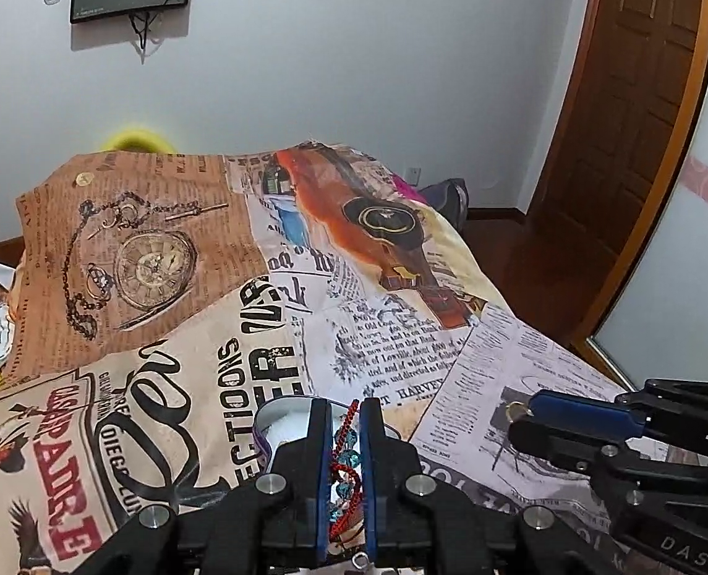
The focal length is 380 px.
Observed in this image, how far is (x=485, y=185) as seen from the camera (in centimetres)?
200.4

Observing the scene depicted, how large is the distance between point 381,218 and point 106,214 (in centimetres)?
48.1

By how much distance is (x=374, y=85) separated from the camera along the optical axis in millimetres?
1393

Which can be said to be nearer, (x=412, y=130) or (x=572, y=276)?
(x=412, y=130)

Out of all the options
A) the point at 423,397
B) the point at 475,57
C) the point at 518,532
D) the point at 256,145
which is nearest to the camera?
the point at 518,532

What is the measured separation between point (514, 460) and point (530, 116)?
208.7 cm

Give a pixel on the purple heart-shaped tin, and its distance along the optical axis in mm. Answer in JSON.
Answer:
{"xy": [272, 421], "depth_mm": 249}

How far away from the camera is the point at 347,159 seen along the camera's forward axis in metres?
0.78

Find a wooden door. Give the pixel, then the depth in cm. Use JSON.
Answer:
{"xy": [638, 89], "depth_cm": 126.6}

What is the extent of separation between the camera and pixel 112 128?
3.444 ft

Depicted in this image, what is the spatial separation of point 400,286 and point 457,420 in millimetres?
336

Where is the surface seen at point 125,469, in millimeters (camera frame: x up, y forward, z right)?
(-130, 218, -168)

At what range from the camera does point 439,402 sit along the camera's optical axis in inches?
12.19

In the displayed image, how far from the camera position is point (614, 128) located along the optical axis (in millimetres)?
1460

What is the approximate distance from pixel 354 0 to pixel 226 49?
50.8 centimetres

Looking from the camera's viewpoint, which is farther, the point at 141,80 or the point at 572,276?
the point at 572,276

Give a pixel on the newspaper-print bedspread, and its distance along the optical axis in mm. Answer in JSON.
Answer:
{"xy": [199, 374], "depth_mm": 303}

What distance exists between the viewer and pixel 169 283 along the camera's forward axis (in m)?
0.49

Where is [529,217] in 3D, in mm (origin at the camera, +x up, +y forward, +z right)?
(437, 2121, 1066)

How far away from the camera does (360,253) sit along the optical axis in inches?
25.17
